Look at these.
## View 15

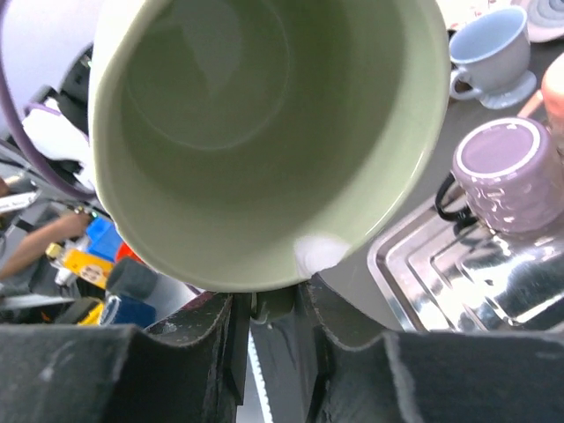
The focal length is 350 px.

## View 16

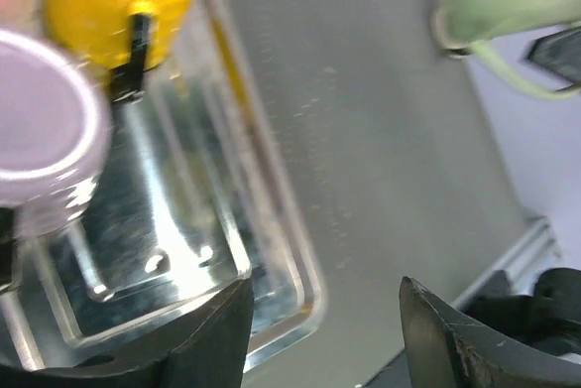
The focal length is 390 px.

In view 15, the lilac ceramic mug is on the right.
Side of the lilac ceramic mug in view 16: left.
